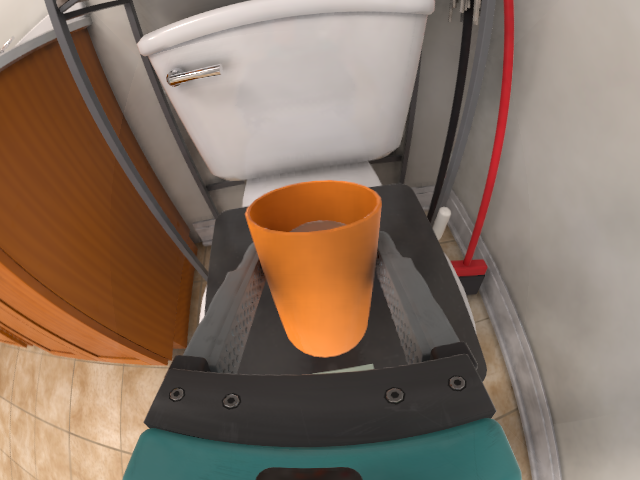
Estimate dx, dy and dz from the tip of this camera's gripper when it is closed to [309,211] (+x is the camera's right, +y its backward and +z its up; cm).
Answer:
(-0.6, 0.1, 2.3)

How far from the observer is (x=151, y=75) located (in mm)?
429

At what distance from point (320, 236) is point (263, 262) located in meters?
0.038

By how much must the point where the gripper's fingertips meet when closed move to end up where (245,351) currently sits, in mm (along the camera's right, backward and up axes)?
(-78, -90, -112)

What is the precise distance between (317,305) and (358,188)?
69mm

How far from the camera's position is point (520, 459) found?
41.0cm

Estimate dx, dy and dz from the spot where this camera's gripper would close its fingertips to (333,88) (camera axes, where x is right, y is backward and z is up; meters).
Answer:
(0.022, -0.215, 0.249)

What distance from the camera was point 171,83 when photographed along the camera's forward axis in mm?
299

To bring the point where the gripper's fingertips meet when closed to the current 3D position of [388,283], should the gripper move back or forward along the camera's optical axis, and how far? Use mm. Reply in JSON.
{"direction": "back", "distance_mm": 50}

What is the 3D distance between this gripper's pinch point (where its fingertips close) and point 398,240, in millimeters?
187

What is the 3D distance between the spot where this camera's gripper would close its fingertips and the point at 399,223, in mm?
206

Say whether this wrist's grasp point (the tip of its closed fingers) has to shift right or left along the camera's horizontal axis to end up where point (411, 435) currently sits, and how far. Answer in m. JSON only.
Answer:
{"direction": "right", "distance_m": 0.018}

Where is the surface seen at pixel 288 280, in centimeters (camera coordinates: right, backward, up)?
(-1.4, -12.0, -1.8)

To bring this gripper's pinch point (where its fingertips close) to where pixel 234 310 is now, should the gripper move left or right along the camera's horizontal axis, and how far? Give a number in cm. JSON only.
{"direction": "left", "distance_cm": 3.4}

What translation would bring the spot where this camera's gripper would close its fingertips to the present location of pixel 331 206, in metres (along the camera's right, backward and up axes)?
(0.007, 0.003, 0.026)

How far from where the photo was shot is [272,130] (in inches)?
17.07

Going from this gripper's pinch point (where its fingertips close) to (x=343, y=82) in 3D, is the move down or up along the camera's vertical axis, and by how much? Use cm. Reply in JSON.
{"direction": "up", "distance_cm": 25.6}

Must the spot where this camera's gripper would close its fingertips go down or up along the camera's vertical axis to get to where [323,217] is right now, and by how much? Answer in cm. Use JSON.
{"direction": "up", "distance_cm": 2.0}

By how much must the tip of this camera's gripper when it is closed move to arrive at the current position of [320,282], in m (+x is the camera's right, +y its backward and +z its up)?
(0.001, 0.051, -0.013)

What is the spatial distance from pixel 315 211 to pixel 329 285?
0.063 meters
